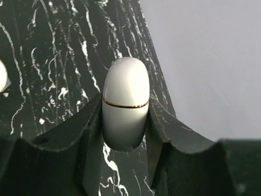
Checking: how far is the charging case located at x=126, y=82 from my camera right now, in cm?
10.9 centimeters

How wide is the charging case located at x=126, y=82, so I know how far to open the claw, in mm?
23 millimeters

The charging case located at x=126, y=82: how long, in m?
0.047 meters

